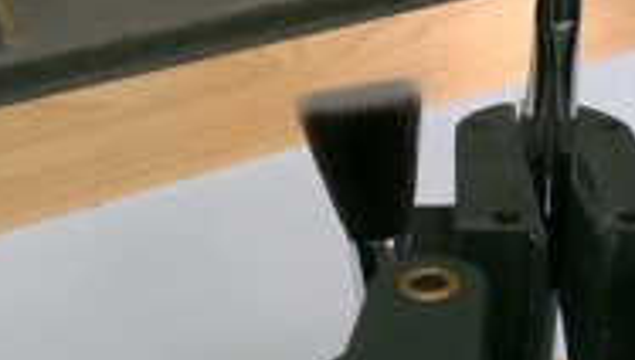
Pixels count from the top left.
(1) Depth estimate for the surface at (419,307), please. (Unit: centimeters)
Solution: 6.7cm
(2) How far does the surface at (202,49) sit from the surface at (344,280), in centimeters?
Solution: 113.4cm
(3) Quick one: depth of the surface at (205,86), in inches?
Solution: 14.9in
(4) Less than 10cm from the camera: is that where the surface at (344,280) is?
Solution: nope
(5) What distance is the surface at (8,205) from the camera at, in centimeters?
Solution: 33.5cm
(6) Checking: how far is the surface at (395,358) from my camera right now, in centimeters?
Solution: 6.1cm
